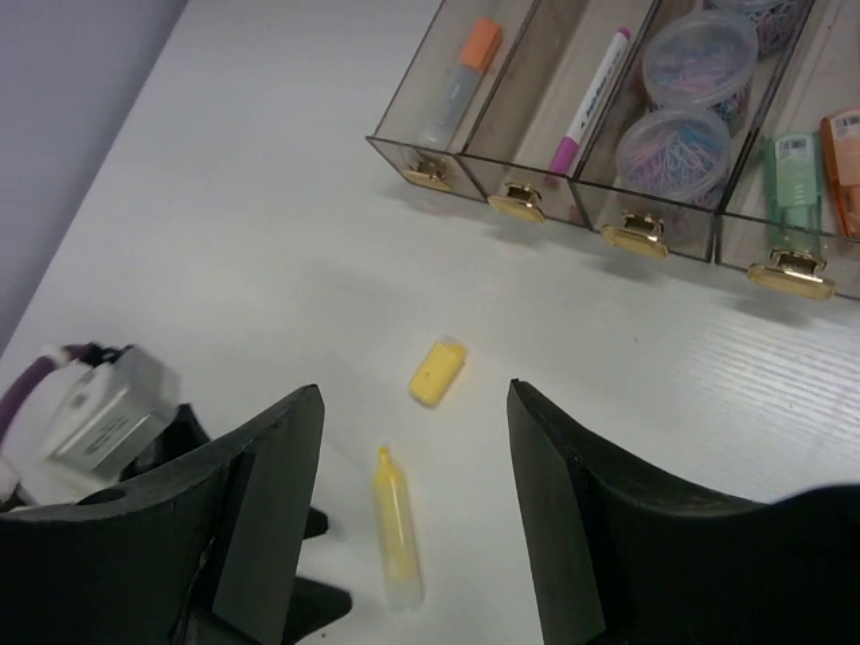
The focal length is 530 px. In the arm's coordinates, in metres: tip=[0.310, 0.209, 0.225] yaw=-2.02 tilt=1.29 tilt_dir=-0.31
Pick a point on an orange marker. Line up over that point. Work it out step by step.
Orange marker: pixel (840, 131)
Spot straight below the gripper: (571, 470)
Gap right in the picture ≈ 0.173 m
Gap up in the picture ≈ 0.171 m
Picture right, in the arm's axes = (cos(yaw), sin(yaw)) = (cos(-2.02), sin(-2.02)) = (-0.434, -0.901)
Picture up, in the arm's axes = (-sin(yaw), cos(yaw)) = (0.901, -0.434)
Move = gap right · picture right + gap up · picture up = 0.173 · (-0.434, -0.901) + 0.171 · (0.901, -0.434) = (0.079, -0.230) m
New position = tip + move = (0.310, 0.209) + (0.079, -0.230) = (0.389, -0.021) m
Distance to move = √(0.079² + (-0.230)²) = 0.243 m
Lined up before moving (within 0.02 m)? 0.243 ≥ 0.02, so no
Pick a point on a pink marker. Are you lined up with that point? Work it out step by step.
Pink marker: pixel (569, 147)
Spot straight below the gripper: (571, 470)
Gap right in the picture ≈ 0.026 m
Gap up in the picture ≈ 0.215 m
Picture right, in the arm's axes = (cos(yaw), sin(yaw)) = (cos(-2.02), sin(-2.02)) = (-0.434, -0.901)
Picture up, in the arm's axes = (-sin(yaw), cos(yaw)) = (0.901, -0.434)
Move = gap right · picture right + gap up · picture up = 0.026 · (-0.434, -0.901) + 0.215 · (0.901, -0.434) = (0.182, -0.117) m
New position = tip + move = (0.310, 0.209) + (0.182, -0.117) = (0.492, 0.092) m
Distance to move = √(0.182² + (-0.117)²) = 0.216 m
Lined up (within 0.02 m)? 0.216 ≥ 0.02, so no
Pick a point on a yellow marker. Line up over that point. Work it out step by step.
Yellow marker: pixel (398, 551)
Spot straight below the gripper: (571, 470)
Gap right in the picture ≈ -0.112 m
Gap up in the picture ≈ -0.044 m
Picture right, in the arm's axes = (cos(yaw), sin(yaw)) = (cos(-2.02), sin(-2.02)) = (-0.434, -0.901)
Picture up, in the arm's axes = (-sin(yaw), cos(yaw)) = (0.901, -0.434)
Move = gap right · picture right + gap up · picture up = -0.112 · (-0.434, -0.901) + (-0.044) · (0.901, -0.434) = (0.009, 0.120) m
New position = tip + move = (0.310, 0.209) + (0.009, 0.120) = (0.319, 0.329) m
Distance to move = √(0.009² + 0.120²) = 0.120 m
Lined up before moving (within 0.02 m)? 0.120 ≥ 0.02, so no
